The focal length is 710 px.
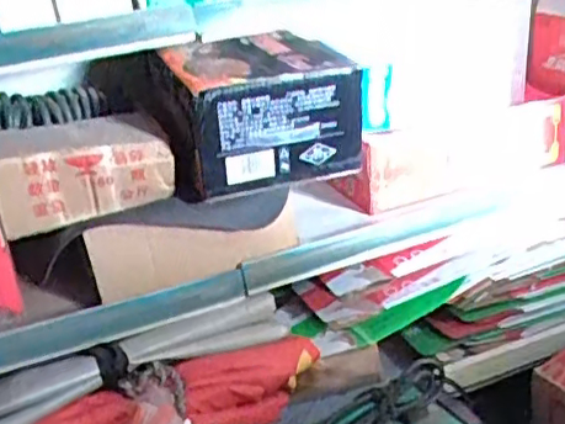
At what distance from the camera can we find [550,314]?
1.285m

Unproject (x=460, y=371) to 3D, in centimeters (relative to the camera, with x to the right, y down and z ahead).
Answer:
(31.0, 27.7, 123.3)

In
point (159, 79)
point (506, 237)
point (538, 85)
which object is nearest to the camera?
point (159, 79)

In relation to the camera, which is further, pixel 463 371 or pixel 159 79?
pixel 463 371

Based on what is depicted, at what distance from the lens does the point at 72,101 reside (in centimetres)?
107.2

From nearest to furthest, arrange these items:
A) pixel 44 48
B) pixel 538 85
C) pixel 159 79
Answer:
pixel 44 48 < pixel 159 79 < pixel 538 85

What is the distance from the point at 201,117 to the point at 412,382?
0.503m

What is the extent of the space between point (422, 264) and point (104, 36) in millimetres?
622

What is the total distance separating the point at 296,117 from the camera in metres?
0.962

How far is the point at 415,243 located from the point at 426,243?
19 mm

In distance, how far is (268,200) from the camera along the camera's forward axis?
98.6cm

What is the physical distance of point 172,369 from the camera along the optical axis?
3.279 ft

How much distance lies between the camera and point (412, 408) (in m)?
1.059

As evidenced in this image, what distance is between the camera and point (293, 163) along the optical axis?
1004 millimetres

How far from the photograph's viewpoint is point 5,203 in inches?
37.16

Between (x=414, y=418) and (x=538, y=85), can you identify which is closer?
(x=414, y=418)

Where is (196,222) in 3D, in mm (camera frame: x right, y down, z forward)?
(-117, 14, 973)

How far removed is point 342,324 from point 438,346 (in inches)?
8.36

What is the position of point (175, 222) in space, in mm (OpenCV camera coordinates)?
(-145, 14, 972)

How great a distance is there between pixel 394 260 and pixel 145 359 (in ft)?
1.412

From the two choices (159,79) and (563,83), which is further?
(563,83)

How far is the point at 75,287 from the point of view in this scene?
104.0 cm

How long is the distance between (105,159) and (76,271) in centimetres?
17.7
